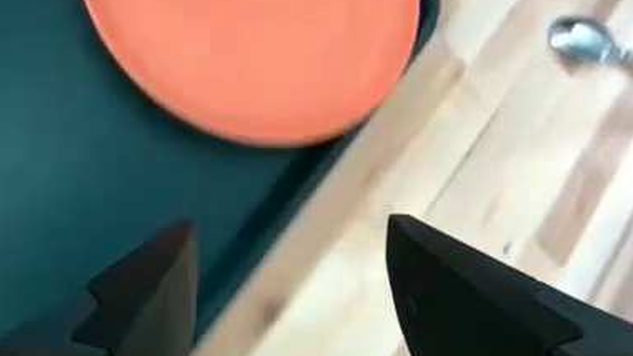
Question: Looking at this photo, is the spot at pixel (105,218) or the spot at pixel (373,255) farther from where the picture was taken?
Answer: The farther one is the spot at pixel (373,255).

Question: Give an estimate of the distance between the spot at pixel (593,242) and the spot at pixel (105,218).
Answer: 42.0 cm

Question: In three-dimensional space, how far apart are the spot at pixel (380,27) and the spot at pixel (84,173)?
Answer: 24.3 cm or so.

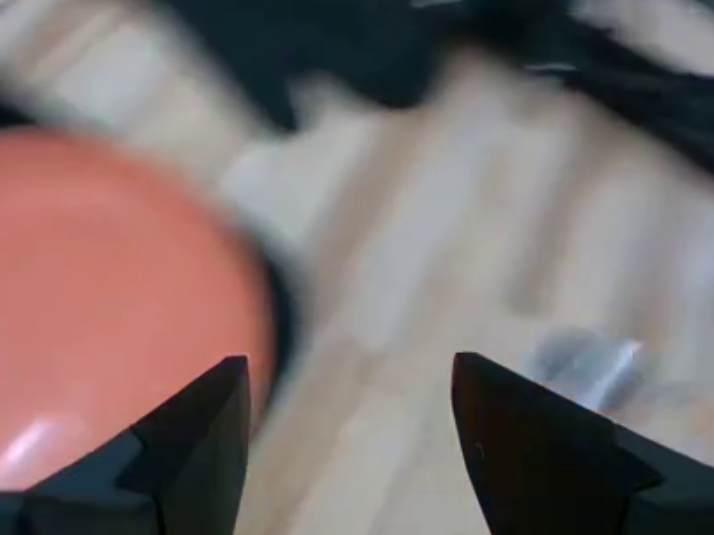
Question: Looking at this photo, is the spot at pixel (206,404) or the spot at pixel (582,342) farther from where the picture was taken?
Answer: The farther one is the spot at pixel (582,342).

Question: Give an estimate of the distance between the spot at pixel (582,342) and the spot at pixel (362,280).
Answer: 16.6 cm

Question: In three-dimensional space, how far apart are the spot at pixel (87,114) and the spot at pixel (631,36)?
Answer: 49.6 cm or so.

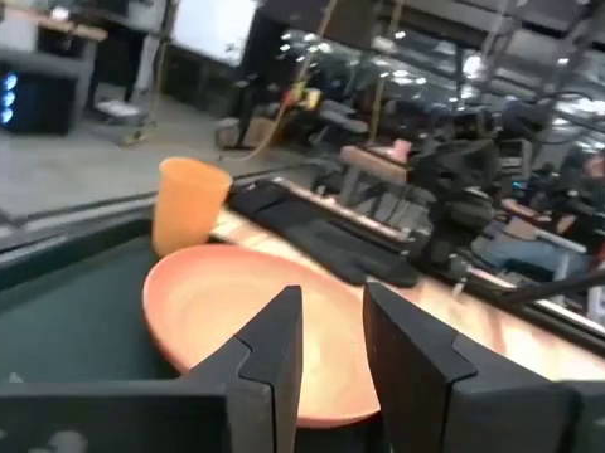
Question: Looking at this photo, is the spot at pixel (161,223) or the spot at pixel (565,282) farther from where the picture was taken?
Answer: The farther one is the spot at pixel (565,282).

Question: Give an estimate of the distance between the spot at pixel (546,45) and the spot at pixel (565,282).
Answer: 349.7 cm

Question: In three-dimensional space, how far apart are the spot at pixel (286,136) and the spot at pixel (161,223)?
Answer: 406.8 cm or so.

